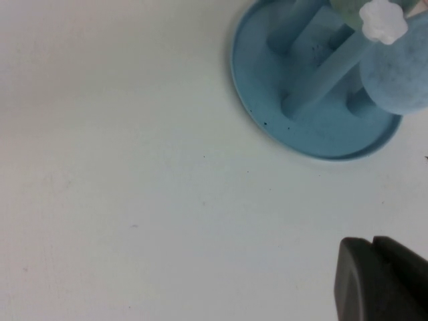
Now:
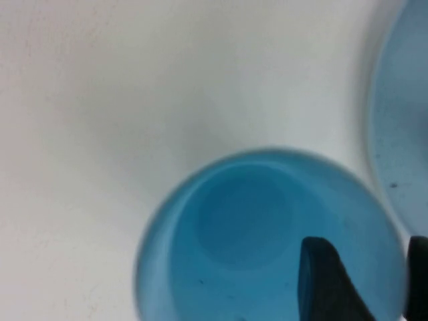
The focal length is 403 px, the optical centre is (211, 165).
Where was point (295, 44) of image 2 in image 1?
[183, 52]
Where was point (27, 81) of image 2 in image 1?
[22, 68]
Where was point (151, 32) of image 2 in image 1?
[97, 44]
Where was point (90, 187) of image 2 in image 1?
[61, 129]
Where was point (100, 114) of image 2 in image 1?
[67, 87]
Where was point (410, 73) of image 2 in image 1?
[250, 66]
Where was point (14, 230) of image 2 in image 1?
[9, 154]
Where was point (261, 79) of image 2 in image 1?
[165, 70]
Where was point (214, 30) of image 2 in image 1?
[135, 44]
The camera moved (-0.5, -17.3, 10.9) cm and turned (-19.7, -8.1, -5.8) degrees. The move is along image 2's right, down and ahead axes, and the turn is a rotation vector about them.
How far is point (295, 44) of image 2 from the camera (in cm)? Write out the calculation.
In image 1: (183, 52)
Lens distortion: small
With the camera's turn undone = (183, 52) rotated by (19.7, 8.1, 5.8) degrees = (262, -121)
Shift in y = -121 − 44 = -165 px
Pixels from centre = -121 − 165 = -286 px
Depth = (focal length × move down − pixels from centre × move ahead) / shift = (403 × (-17.3) − (-286) × 10.9) / (-165) = (-6971.9 − (-3117.4)) / (-165) = -3854.5 / (-165) = 23.4 cm
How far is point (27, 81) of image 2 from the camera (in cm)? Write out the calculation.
In image 1: (22, 68)
Lens distortion: small
With the camera's turn undone = (22, 68) rotated by (19.7, 8.1, 5.8) degrees = (82, -107)
Shift in y = -107 − 81 = -188 px
Pixels from centre = -107 − 165 = -272 px
Depth = (focal length × move down − pixels from centre × move ahead) / shift = (403 × (-17.3) − (-272) × 10.9) / (-188) = (-6971.9 − (-2964.8)) / (-188) = -4007.1 / (-188) = 21.3 cm
